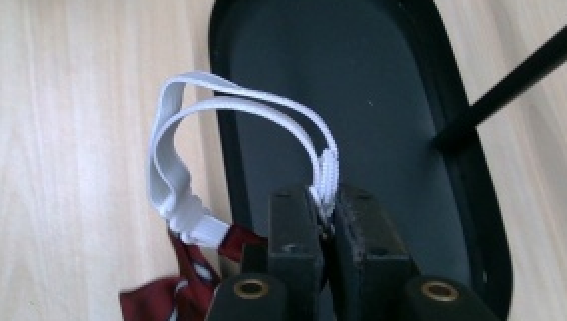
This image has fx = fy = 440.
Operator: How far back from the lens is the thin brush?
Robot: There isn't a thin brush in this view.
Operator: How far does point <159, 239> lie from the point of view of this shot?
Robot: Its depth is about 26.5 centimeters.
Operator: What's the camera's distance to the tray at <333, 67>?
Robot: Close to 30.8 centimeters.
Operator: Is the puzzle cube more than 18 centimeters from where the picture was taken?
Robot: This image doesn't seem to have a puzzle cube in it.
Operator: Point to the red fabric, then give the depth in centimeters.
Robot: <171, 301>, 25.0 centimeters
